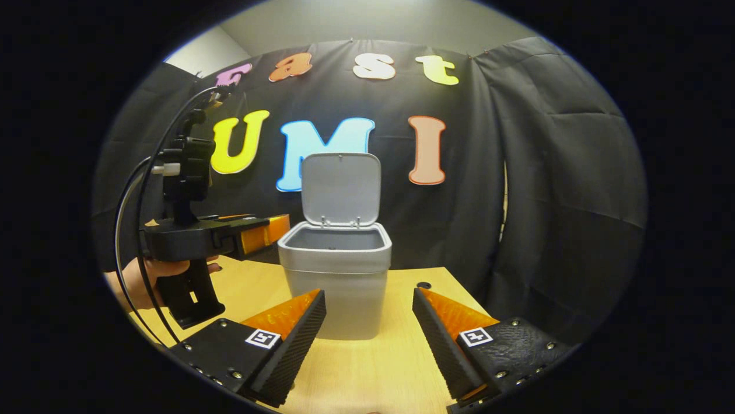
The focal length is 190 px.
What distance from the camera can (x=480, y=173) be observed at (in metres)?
0.64

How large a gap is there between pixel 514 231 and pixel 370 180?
61.0cm

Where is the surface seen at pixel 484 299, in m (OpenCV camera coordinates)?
(0.583, 0.519, 0.676)

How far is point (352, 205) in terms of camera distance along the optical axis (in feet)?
1.47

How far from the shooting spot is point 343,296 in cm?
27.0

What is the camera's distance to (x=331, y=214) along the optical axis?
1.485 feet

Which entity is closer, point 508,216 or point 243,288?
point 243,288

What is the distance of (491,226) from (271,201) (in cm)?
89.2

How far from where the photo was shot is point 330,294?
26.7cm

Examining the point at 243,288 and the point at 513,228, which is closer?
the point at 243,288

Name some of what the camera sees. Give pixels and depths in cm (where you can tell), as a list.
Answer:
- bin (338, 283): 26.1 cm
- light wooden table (373, 359)
- cable (117, 232)

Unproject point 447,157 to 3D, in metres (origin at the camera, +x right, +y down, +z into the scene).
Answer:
(0.312, -0.219, 0.653)

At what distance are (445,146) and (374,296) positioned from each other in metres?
0.64

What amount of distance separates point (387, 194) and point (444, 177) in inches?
9.52

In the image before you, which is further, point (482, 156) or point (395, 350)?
point (482, 156)

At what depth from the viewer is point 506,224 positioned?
59.5cm

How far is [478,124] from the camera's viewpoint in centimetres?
61.3

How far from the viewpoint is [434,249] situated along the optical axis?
2.378 feet
